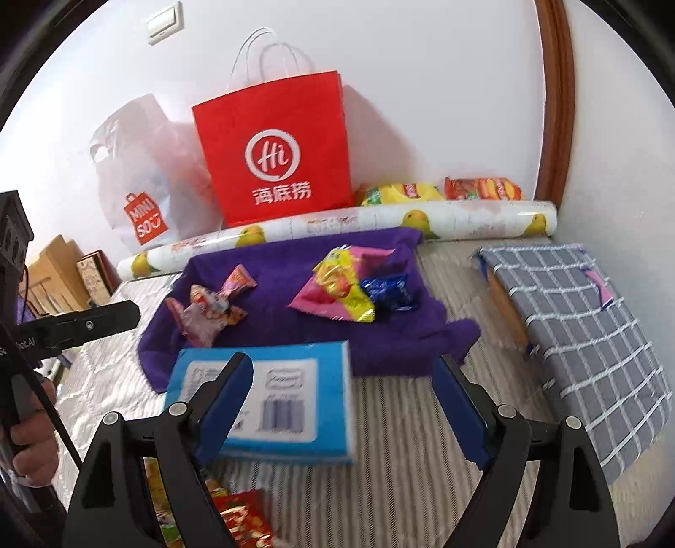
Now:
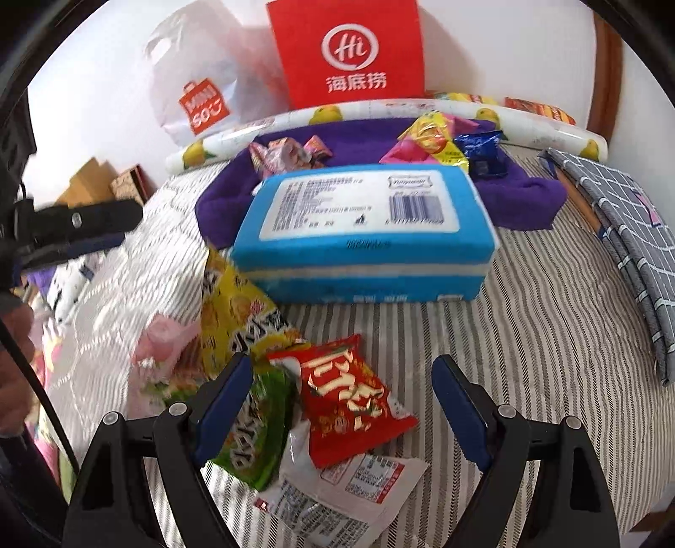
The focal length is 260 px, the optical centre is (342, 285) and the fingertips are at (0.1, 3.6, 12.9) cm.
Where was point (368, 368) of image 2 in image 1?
[258, 520]
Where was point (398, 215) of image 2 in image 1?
[267, 423]
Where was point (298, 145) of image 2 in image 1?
[211, 299]
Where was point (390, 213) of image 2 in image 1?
[261, 420]
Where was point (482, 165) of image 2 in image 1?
[391, 304]
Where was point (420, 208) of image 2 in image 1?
[286, 415]
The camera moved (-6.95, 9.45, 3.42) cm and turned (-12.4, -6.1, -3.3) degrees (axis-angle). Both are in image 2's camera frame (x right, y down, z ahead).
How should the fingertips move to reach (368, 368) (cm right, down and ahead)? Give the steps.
In image 1: (258, 520)
Lens distortion: too large to triangulate
Depth: about 13.0 cm
Right of the camera: about 1.4 cm
Down from the camera: about 4.3 cm
From the fingertips = (right, down, depth) - fingertips = (1.4, 4.3, 13.0) - (0.1, 3.6, 12.9) = (1.3, 0.7, 0.1) cm
Between the fingers? yes
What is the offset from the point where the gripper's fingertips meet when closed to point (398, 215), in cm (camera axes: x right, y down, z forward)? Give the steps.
In image 1: (267, 423)
Lens distortion: too large to triangulate
Depth: about 14.0 cm
Right of the camera: about 3.2 cm
Down from the camera: about -4.0 cm
From the fingertips = (right, down, depth) - fingertips = (3.2, -4.0, 14.0) - (0.1, 3.6, 12.9) = (3.1, -7.6, 1.1) cm
Between the fingers? no
